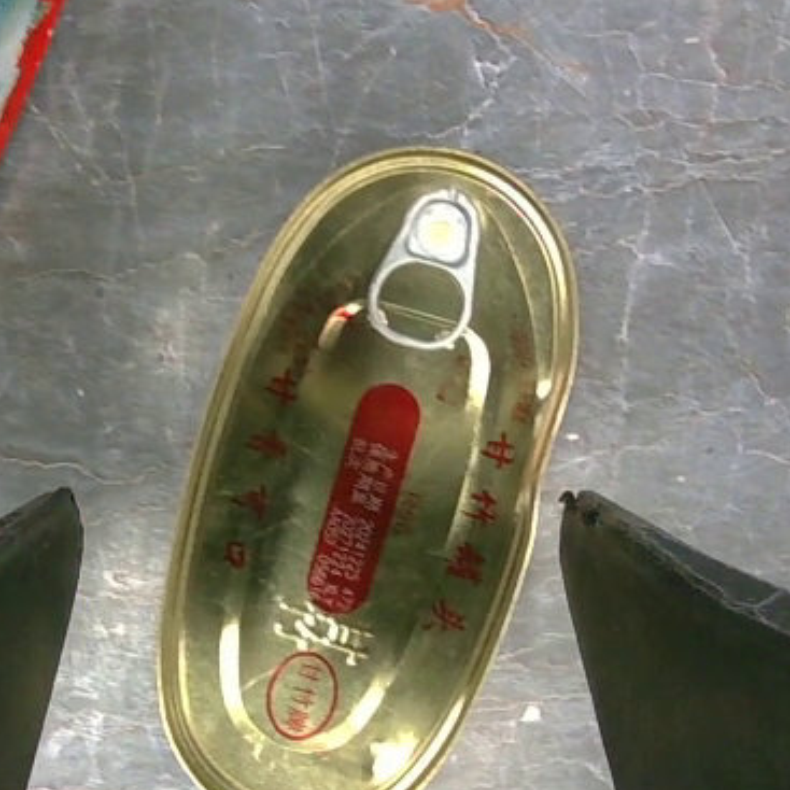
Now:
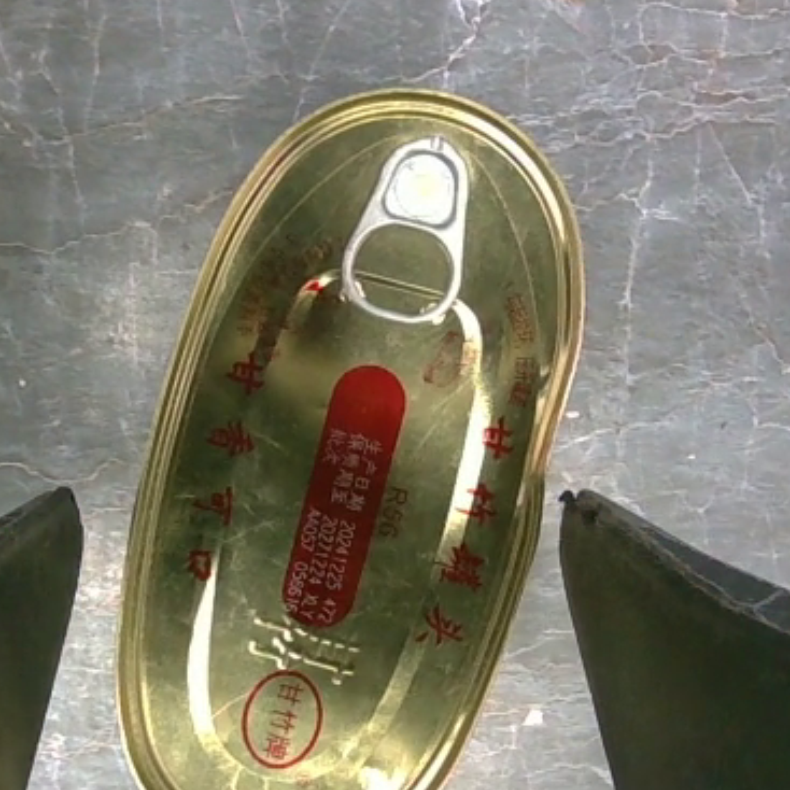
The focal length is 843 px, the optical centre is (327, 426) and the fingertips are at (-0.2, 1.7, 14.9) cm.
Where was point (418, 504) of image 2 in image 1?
[428, 507]
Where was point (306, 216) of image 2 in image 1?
[339, 253]
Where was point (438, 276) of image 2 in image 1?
[451, 308]
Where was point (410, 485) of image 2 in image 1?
[421, 489]
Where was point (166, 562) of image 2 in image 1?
[206, 551]
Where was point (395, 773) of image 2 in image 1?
[401, 748]
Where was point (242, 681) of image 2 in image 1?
[268, 659]
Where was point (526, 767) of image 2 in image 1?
[523, 760]
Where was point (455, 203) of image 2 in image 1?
[467, 245]
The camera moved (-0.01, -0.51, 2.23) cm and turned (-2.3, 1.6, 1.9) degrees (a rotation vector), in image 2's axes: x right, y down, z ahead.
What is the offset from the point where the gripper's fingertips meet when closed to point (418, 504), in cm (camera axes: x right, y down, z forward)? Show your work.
Match in image 1: (428, 507)
Lens distortion: small
Corrected for the turn = (428, 507) rotated by (2.3, -1.6, -1.9) degrees = (406, 470)
Parallax in y = 470 − 504 = -34 px
Pixels from centre = 470 − 426 = 44 px
Depth = (focal length × move down − pixels from centre × move ahead) ÷ parallax = (843 × (-0.51) − 44 × 2.23) ÷ (-34) = (-429.93 − 98.12) ÷ (-34) = -528.05 ÷ (-34) = 15.5 cm
Right of the camera = (x − centre x) × depth ÷ focal length = (418 − 327) × 15.5 ÷ 843 = 1.7 cm
Down from the camera = (y − centre y) × depth ÷ focal length = (504 − 426) × 15.5 ÷ 843 = 1.4 cm
Offset = (right, down, depth) − fingertips = (1.7, 1.4, 15.5) − (-0.2, 1.7, 14.9) = (1.9, -0.3, 0.6) cm
Between the fingers? maybe
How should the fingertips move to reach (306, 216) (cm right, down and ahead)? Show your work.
Match in image 1: (339, 253)
Lens distortion: small
Corrected for the turn = (339, 253) rotated by (2.3, -1.6, -1.9) degrees = (309, 217)
Parallax in x = 309 − 306 = 3 px, too small to triangulate
Estimated depth ≈ 15.0 cm
Right of the camera = (x − centre x) × depth ÷ focal length = (306 − 327) × 15.0 ÷ 843 = -0.4 cm
Down from the camera = (y − centre y) × depth ÷ focal length = (216 − 426) × 15.0 ÷ 843 = -3.7 cm
Offset = (right, down, depth) − fingertips = (-0.4, -3.7, 15.0) − (-0.2, 1.7, 14.9) = (-0.2, -5.4, 0.1) cm
Between the fingers? no
